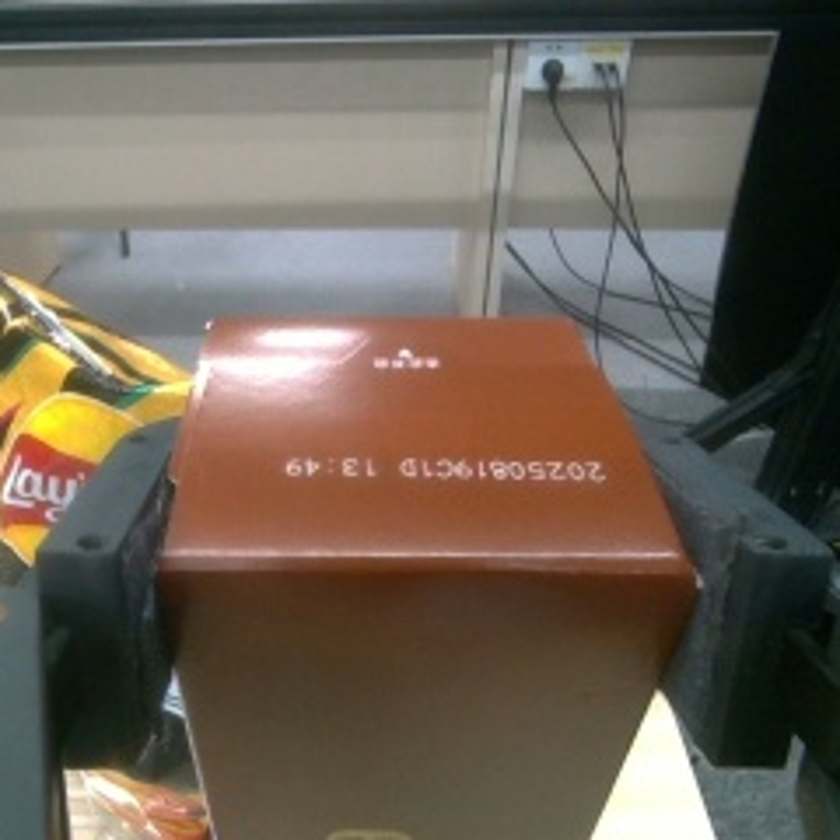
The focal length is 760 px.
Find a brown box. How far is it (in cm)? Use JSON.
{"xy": [428, 579], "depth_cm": 6.8}
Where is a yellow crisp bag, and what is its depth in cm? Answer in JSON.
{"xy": [75, 383], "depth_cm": 17.7}
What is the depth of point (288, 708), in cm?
7.9
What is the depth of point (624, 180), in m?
1.42
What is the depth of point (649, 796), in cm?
28.1
